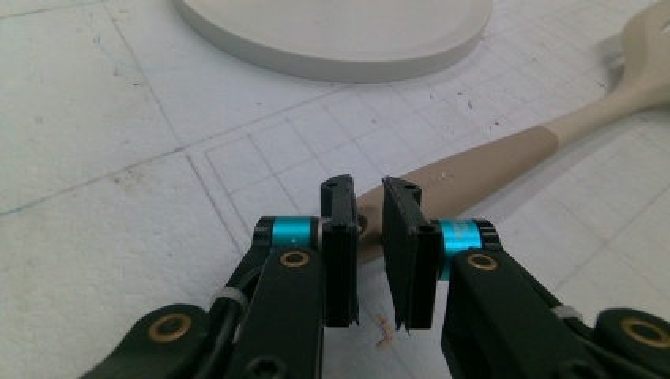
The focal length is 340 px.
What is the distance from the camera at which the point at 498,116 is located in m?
0.176

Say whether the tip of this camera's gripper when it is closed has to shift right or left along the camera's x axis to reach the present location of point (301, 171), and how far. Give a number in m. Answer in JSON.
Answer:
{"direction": "left", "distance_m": 0.024}

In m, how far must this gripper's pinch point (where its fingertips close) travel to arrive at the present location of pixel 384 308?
0.033

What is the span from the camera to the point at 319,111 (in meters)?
0.164

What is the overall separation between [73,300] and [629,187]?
22.7 cm

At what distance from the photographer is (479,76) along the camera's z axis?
194mm

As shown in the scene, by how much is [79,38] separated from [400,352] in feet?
0.695

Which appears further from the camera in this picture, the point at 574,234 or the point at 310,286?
the point at 574,234

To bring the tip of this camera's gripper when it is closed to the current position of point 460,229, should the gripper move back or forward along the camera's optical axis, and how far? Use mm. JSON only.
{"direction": "back", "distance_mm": 33}

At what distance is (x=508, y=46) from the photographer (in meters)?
0.215

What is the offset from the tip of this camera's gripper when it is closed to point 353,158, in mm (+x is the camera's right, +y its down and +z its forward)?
(-2, -21, 36)

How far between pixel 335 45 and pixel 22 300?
16.2cm

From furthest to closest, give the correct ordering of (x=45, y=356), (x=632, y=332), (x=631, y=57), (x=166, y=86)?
(x=631, y=57) > (x=166, y=86) > (x=45, y=356) > (x=632, y=332)

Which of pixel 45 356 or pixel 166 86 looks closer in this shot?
pixel 45 356

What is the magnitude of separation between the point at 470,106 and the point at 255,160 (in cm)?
11.4

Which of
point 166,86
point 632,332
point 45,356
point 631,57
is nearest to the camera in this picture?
point 632,332

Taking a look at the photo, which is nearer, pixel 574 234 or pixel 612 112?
pixel 574 234

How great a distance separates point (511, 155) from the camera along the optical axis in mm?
141

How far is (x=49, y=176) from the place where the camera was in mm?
129

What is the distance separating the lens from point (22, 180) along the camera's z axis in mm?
127

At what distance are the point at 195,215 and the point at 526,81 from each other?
0.625 feet

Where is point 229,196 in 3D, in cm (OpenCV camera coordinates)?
(-4.1, 0.3, 13.3)

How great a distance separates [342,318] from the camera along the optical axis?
0.079 meters

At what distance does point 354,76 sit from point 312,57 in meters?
0.024

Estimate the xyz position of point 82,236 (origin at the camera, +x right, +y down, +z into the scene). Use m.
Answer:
(-0.087, 0.016, 0.118)

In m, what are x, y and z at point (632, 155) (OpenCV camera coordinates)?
(0.149, -0.017, 0.170)

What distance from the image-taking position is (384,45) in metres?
0.182
